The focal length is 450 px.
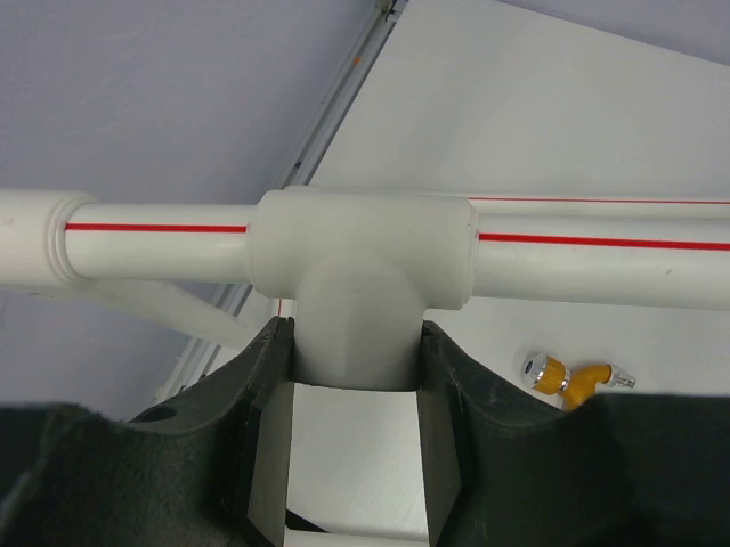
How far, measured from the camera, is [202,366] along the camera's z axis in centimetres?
53.4

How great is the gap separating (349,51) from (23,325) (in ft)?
1.718

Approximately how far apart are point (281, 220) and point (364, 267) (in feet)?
0.081

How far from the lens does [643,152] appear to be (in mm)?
535

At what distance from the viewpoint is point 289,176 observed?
1.959ft

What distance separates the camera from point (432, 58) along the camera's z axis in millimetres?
600

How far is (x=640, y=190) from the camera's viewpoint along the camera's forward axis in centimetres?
52.2

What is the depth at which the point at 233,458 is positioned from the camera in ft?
0.250

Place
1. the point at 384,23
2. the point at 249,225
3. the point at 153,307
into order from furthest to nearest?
the point at 384,23 → the point at 153,307 → the point at 249,225

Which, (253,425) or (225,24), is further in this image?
(225,24)

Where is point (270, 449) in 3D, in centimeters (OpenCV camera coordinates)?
(-2.2, 4.1, 10.5)

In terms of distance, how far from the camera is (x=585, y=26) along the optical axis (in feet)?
1.942

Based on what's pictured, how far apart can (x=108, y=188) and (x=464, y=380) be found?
14.48 inches

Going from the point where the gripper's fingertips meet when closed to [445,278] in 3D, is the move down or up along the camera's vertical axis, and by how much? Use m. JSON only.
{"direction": "up", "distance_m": 0.018}

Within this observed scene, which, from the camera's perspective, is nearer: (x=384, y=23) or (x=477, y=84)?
(x=477, y=84)

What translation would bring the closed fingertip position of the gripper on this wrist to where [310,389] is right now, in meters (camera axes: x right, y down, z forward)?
(-0.058, 0.107, 0.347)

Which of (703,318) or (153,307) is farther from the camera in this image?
(703,318)

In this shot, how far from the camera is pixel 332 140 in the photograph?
1.909 feet

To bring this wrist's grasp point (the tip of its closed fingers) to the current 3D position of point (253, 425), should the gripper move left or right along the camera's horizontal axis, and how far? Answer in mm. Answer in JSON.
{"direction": "left", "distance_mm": 19}

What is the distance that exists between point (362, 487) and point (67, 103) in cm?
42.5

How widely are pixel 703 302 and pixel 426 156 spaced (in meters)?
0.475

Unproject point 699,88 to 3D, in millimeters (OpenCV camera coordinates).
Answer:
(416, -234, 552)

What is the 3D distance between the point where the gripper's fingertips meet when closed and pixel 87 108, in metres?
0.294

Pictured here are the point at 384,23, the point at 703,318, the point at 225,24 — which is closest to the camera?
the point at 225,24

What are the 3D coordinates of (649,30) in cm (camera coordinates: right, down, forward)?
(36.1, -31.4, 56.5)

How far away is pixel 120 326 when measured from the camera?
44.3 cm

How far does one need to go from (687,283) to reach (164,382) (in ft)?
1.822
